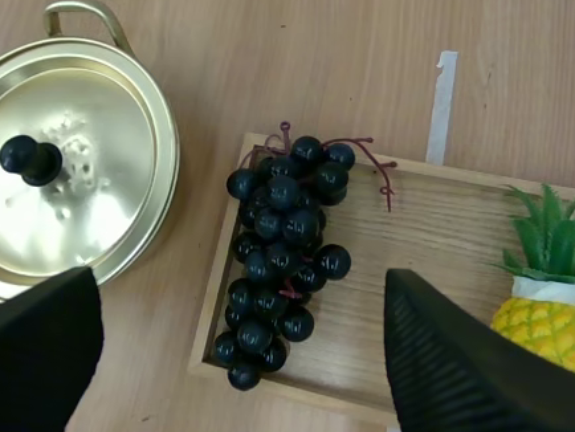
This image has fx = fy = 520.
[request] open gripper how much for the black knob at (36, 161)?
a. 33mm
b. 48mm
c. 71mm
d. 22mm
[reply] d. 22mm
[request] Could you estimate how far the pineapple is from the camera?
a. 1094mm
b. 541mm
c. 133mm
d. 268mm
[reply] d. 268mm
